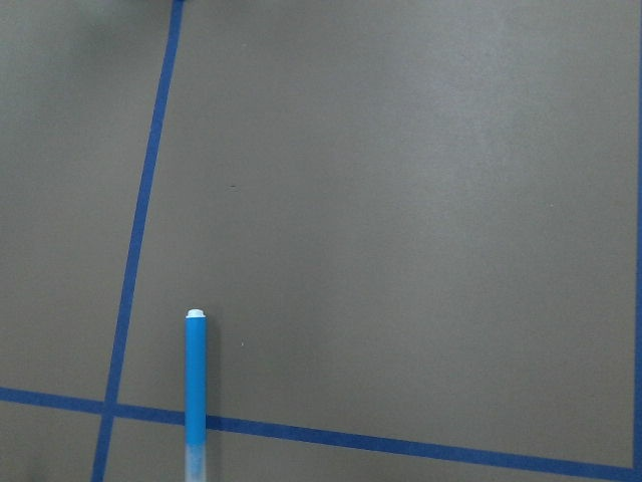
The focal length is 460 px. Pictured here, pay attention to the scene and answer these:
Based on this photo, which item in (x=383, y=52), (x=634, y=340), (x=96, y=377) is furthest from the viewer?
(x=383, y=52)

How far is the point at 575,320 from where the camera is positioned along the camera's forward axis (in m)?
0.345

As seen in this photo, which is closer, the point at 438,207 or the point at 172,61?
the point at 438,207

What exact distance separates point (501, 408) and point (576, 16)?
324 millimetres

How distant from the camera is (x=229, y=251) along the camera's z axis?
375 mm

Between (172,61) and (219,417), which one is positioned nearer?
(219,417)

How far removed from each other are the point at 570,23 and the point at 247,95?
0.277 metres

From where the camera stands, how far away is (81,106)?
1.337 feet

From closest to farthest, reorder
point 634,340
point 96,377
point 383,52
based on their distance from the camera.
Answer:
point 634,340 → point 96,377 → point 383,52

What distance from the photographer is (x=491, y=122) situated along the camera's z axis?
376 millimetres

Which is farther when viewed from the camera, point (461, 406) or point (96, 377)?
point (96, 377)

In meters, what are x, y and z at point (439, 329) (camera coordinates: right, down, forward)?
(0.090, 0.069, 0.352)

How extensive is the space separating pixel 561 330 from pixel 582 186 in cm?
11.4

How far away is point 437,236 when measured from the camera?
1.193 ft

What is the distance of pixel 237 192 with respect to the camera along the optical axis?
0.383m

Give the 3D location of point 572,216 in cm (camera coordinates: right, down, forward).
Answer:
(19.5, -1.8, 35.8)

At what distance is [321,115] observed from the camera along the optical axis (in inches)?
15.29

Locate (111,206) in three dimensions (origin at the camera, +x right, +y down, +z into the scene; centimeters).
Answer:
(-17.6, -2.8, 38.9)

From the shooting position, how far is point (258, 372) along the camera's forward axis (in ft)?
1.169

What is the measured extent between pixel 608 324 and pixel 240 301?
0.279 metres

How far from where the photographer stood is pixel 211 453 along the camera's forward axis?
349 millimetres

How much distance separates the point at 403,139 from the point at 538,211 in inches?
4.71

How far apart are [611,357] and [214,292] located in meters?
0.304
